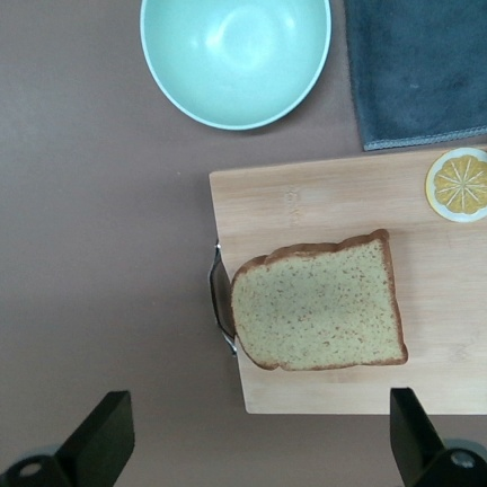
Prompt: How far away from the fingertips is the lemon slice? Use cm.
Response: 24.5

Prompt: For a straight-on approach to the wooden cutting board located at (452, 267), what lateral and vertical repositioning does the gripper need first? Use cm. Use signs: + is right and up.
Response: [14.5, 1.1]

Prompt: how much further forward from the gripper tips to the wooden cutting board
Use cm.
Response: 19.5

